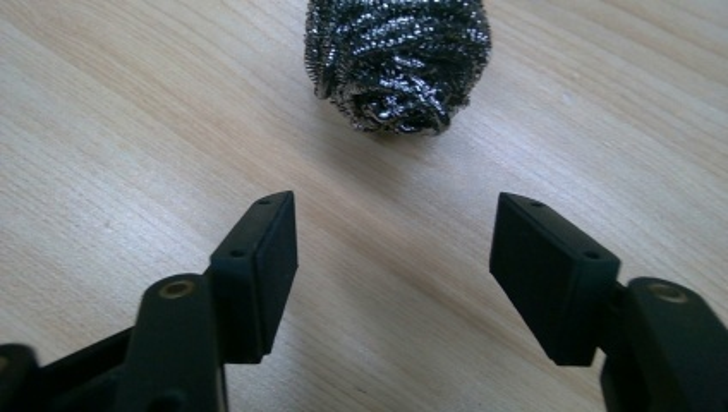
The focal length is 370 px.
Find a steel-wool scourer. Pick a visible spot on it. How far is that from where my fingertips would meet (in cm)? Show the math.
Where the fingertips would meet: at (392, 227), depth ≈ 11.2 cm
Steel-wool scourer: at (399, 60), depth ≈ 9.0 cm
Forward = object depth − fingertip depth = 9.0 − 11.2 = -2.2 cm
Right of the fingertips ≈ 0.0 cm
Down from the fingertips ≈ -4.2 cm
Total distance = √(forward² + right² + down²) = √((-2.2)² + 0.0² + (-4.2)²) = 4.7 cm
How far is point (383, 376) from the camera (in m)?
0.124
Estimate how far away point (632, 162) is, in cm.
13.5
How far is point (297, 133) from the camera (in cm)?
13.4
